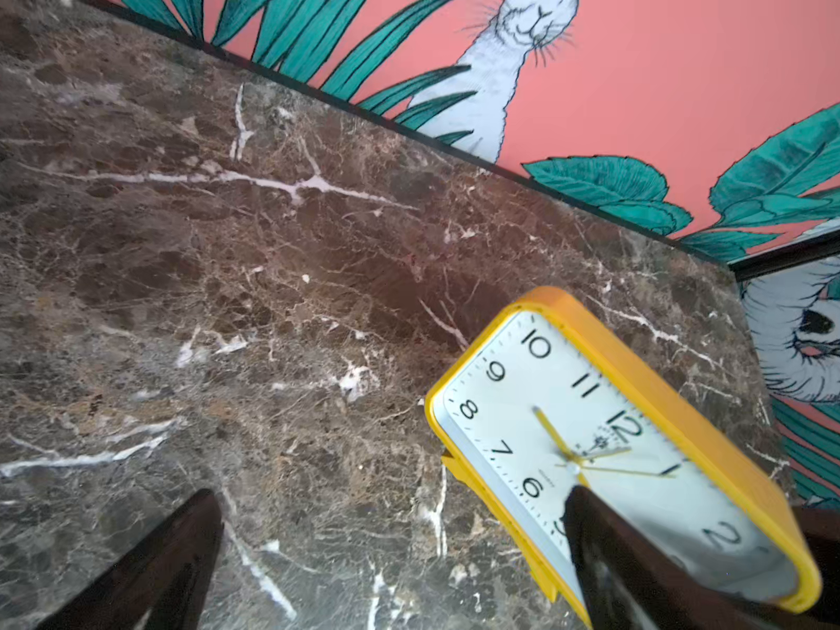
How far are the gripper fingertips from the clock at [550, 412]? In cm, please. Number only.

11.1

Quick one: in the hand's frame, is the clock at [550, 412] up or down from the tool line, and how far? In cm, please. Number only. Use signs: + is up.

-3.4

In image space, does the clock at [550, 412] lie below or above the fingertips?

above

